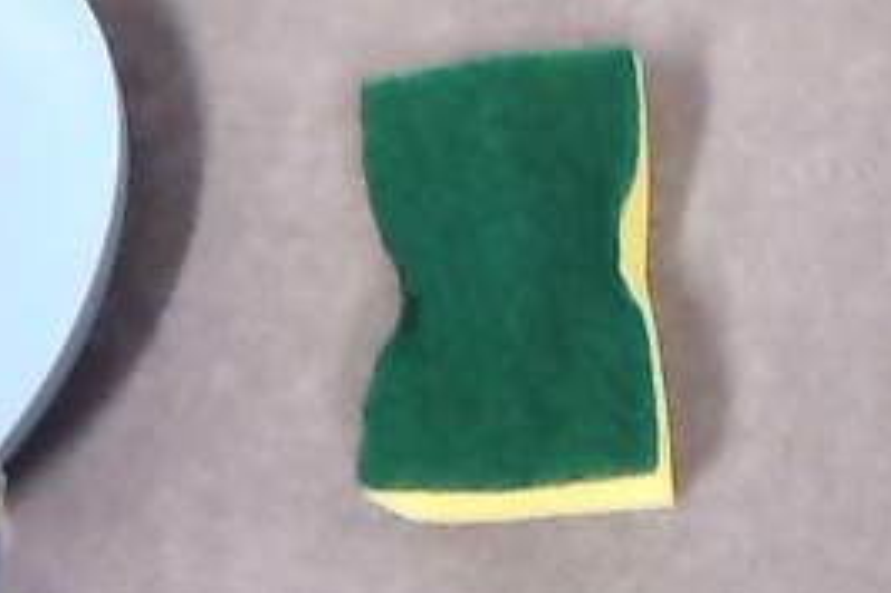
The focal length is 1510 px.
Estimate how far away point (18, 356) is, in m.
0.385
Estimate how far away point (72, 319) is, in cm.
36.2
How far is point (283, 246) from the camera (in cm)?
38.6
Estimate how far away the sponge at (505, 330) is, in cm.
33.9
